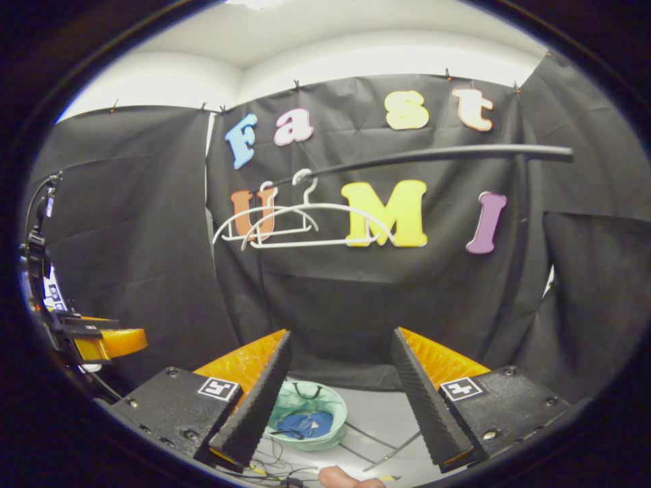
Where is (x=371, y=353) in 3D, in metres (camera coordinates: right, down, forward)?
(0.238, 0.672, 1.016)

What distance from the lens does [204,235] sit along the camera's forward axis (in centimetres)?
99.8

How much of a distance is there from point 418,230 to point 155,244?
4.329 feet

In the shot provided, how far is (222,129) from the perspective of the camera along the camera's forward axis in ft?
3.24

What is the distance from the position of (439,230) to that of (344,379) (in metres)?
1.08

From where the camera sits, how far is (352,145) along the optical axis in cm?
83.9

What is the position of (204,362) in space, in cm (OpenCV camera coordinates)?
(-81.9, 86.7, 106.1)

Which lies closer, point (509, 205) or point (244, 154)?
point (509, 205)

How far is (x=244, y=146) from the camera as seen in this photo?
3.204 ft

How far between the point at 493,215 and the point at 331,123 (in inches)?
33.05

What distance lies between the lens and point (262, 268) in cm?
107.0

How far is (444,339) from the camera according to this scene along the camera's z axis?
2.804 feet

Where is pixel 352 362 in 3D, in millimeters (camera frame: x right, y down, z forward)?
(142, 769, 1065)

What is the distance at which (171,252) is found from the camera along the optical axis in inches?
37.48

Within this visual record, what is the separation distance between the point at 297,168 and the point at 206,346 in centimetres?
128.8

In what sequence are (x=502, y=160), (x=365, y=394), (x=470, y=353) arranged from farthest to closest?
1. (x=365, y=394)
2. (x=470, y=353)
3. (x=502, y=160)

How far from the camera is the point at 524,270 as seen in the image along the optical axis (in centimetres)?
66.7

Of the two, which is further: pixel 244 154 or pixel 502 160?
pixel 244 154

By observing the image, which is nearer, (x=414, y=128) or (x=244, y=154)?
(x=414, y=128)

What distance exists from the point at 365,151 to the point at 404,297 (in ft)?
2.44

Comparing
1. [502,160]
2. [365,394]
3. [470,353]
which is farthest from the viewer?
[365,394]

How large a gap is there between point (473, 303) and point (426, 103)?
3.495 feet

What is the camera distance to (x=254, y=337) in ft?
3.93
